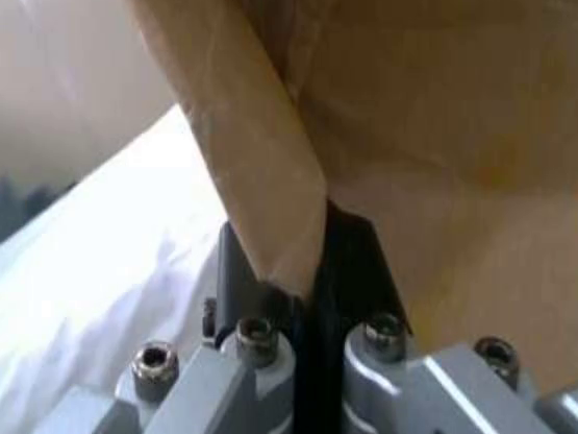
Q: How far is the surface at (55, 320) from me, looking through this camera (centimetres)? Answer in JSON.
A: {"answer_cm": 72.1}
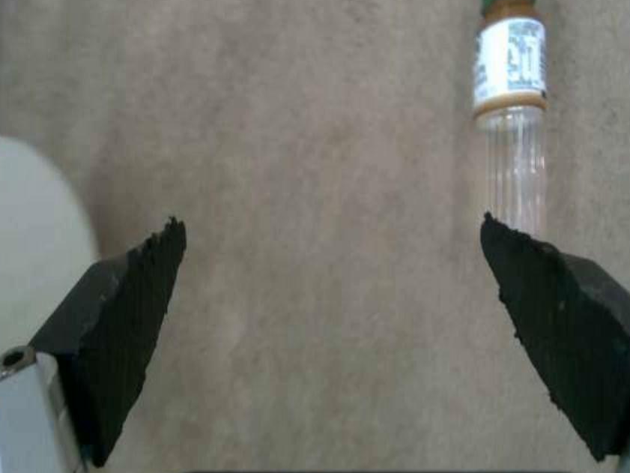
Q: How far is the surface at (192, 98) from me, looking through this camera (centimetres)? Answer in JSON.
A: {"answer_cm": 44.8}
